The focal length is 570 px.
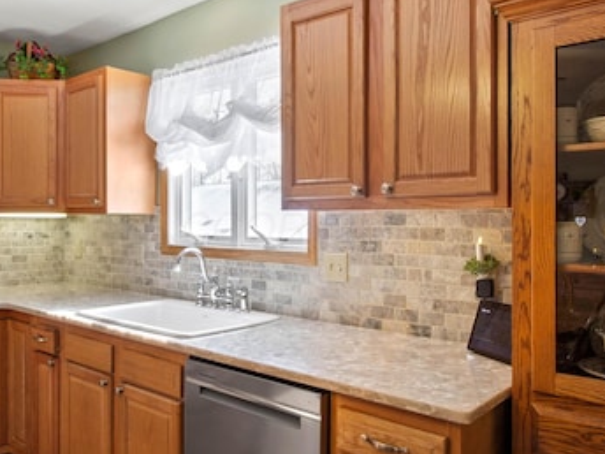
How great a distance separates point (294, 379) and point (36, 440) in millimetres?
1801

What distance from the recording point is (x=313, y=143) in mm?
2040

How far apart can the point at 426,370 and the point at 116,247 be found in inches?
91.3

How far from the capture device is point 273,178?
2684mm

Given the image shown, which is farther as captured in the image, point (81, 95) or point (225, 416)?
point (81, 95)

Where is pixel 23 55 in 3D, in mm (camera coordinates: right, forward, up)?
(-1595, 3250, 979)

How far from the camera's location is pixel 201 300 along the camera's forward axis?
277 cm

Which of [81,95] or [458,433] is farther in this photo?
[81,95]

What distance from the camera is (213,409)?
187 centimetres

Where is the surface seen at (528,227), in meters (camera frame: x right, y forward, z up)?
(0.58, 1.47, 0.00)

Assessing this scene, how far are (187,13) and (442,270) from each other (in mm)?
1944

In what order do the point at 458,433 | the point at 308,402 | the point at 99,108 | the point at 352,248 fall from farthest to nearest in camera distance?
the point at 99,108 > the point at 352,248 > the point at 308,402 > the point at 458,433

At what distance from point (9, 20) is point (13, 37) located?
34cm

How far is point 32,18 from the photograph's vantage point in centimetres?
313

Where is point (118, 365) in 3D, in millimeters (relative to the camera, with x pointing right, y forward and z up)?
(-735, 2273, -552)

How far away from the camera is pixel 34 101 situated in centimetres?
320

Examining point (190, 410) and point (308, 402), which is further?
point (190, 410)

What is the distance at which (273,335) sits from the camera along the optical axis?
7.05 ft

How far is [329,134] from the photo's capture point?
2.00 meters

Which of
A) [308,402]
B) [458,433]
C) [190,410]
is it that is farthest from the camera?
[190,410]

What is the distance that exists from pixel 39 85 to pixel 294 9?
5.95ft

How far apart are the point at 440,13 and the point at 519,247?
76 centimetres

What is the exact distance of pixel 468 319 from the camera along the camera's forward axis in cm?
199
